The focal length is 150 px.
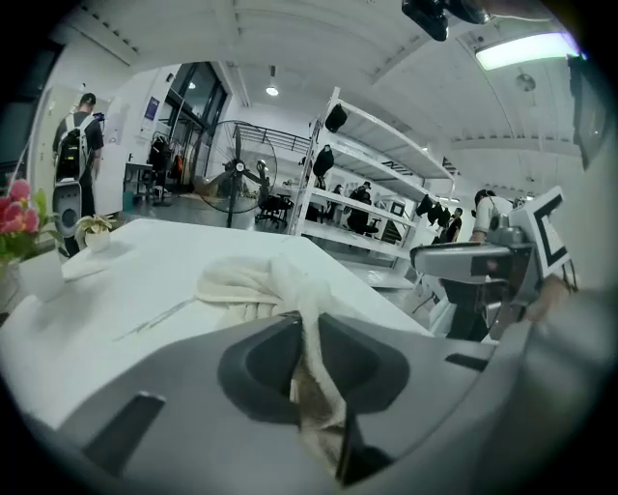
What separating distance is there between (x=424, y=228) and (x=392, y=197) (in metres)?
0.625

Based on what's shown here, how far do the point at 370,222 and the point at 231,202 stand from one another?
9.136 feet

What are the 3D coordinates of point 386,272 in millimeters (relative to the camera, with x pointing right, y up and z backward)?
(1268, -453, -2175)

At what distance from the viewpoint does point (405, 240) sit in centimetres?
227.5

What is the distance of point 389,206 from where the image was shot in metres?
1.584

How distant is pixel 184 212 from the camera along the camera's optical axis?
2.086 meters

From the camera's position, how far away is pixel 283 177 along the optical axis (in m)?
6.364

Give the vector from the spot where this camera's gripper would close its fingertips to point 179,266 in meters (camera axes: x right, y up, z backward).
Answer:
(-0.260, 0.010, -0.118)

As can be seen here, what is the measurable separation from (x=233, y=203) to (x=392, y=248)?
1908 millimetres

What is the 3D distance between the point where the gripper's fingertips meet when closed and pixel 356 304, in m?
0.206

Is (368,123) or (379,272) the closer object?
(368,123)

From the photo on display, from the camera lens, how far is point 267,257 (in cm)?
38.0

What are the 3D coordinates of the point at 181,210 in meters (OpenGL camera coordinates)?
(-2.321, 0.620, -2.131)

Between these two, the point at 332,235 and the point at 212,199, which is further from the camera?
the point at 332,235

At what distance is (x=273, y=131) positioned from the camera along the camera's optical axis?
5.739 metres

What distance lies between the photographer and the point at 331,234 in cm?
142.6

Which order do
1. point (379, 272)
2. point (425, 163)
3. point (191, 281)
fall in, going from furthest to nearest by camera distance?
point (379, 272), point (425, 163), point (191, 281)

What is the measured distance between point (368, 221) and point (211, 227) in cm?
310.0

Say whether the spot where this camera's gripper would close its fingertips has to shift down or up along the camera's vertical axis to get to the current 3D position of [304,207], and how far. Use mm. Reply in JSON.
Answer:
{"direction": "up", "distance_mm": 368}

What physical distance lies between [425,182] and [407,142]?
1.218 metres

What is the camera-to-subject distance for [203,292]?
0.645ft

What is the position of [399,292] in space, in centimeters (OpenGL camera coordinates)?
(139.6, -74.2, -197.2)

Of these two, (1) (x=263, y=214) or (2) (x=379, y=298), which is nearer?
(2) (x=379, y=298)

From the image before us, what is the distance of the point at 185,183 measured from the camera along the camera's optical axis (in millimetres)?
3773

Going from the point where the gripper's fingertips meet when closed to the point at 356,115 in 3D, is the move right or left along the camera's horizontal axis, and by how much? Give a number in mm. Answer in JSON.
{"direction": "right", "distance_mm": 445}

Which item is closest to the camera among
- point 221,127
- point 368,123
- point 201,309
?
point 201,309

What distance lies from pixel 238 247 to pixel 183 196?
15.589 ft
